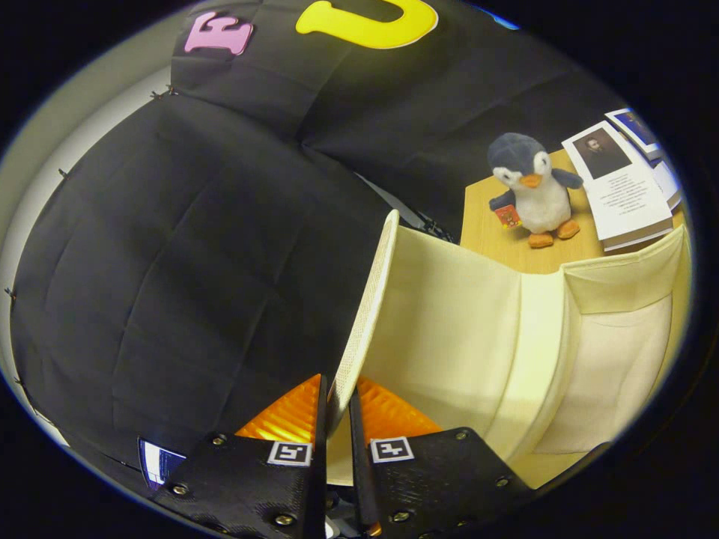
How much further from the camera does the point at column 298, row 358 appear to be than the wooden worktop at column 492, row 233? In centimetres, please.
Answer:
12.8
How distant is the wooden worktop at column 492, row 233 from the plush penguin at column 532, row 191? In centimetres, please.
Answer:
23.7
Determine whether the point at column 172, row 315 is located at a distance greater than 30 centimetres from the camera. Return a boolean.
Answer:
True
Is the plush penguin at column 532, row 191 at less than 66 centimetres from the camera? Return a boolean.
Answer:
True
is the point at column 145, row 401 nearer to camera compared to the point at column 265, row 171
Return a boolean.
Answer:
True
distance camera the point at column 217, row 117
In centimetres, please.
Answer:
62.8
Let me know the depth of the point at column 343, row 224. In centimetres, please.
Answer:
82.0
